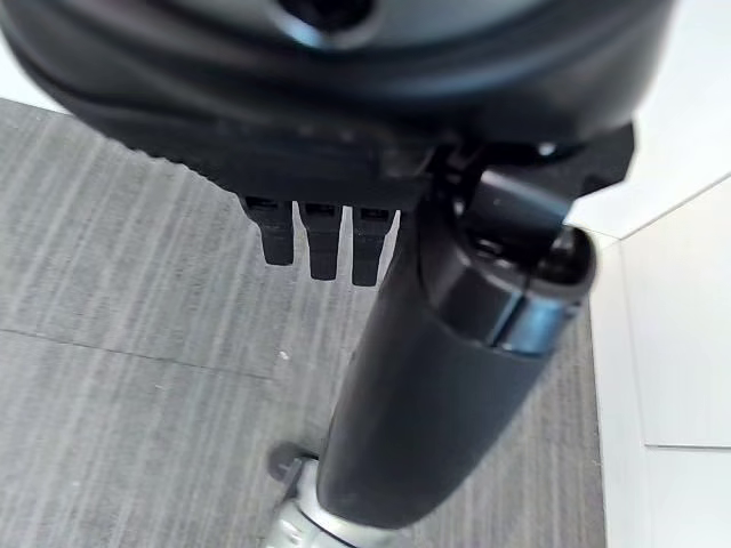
Does the camera see point 41,202 from a shorter distance than point 380,175? Reply YES or NO.
Answer: NO.
What's the spatial distance between point 41,202 and point 310,185, in inches?
Answer: 34.3
How far into the scene is point 96,235, counting from the camera, in inches?
Answer: 26.0
Is the gap between the camera and point 344,458 smaller than 4.6 inches? Reply YES or NO.
Answer: YES.
Can you tell how far point 71,308 is from the camera, in inches?
Answer: 24.2
Check if point 310,185 is closer to camera than point 701,201. Reply YES or NO.
Answer: YES.
